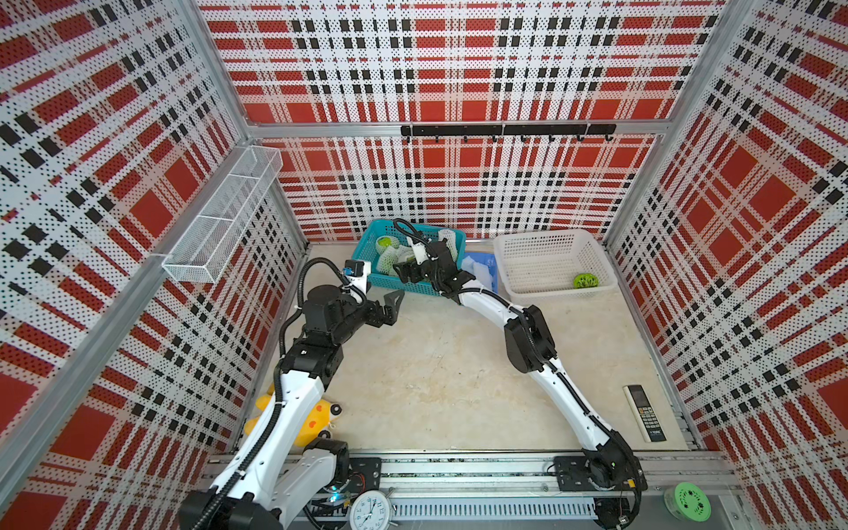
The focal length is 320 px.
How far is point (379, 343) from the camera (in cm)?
98.0
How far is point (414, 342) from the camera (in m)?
0.975
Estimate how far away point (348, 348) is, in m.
0.971
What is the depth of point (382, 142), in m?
0.966
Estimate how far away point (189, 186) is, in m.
0.747
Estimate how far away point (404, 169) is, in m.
1.047
